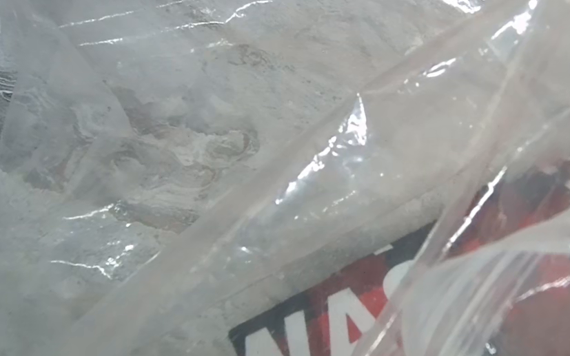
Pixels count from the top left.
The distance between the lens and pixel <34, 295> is 25.3 centimeters.
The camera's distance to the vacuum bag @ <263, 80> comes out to 29.9 centimeters.
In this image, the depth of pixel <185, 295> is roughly 24.5 centimeters.
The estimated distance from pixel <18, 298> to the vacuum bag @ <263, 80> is 15.4 centimeters.
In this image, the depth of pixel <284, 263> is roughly 24.8 centimeters.
